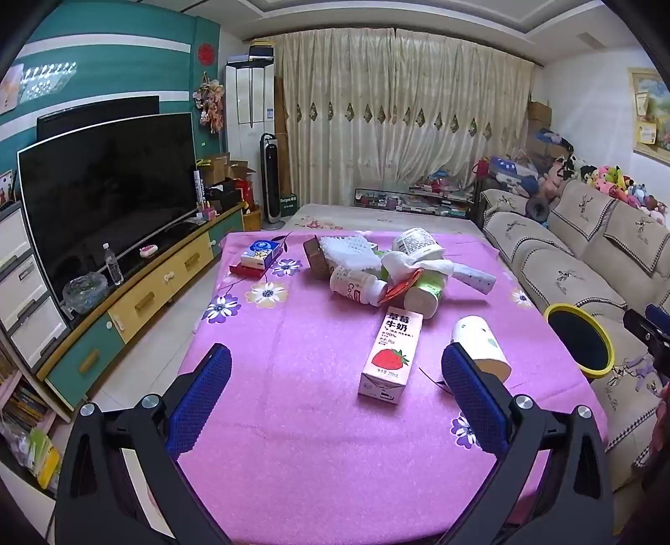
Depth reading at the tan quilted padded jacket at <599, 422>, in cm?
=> This photo doesn't show any tan quilted padded jacket.
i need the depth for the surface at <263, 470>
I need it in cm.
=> It's 19 centimetres away.
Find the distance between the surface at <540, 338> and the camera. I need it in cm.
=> The depth is 32 centimetres.
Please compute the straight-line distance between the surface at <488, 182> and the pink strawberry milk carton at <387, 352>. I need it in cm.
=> My estimate is 249 centimetres.
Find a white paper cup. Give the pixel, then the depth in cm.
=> <482, 346>, 25 centimetres
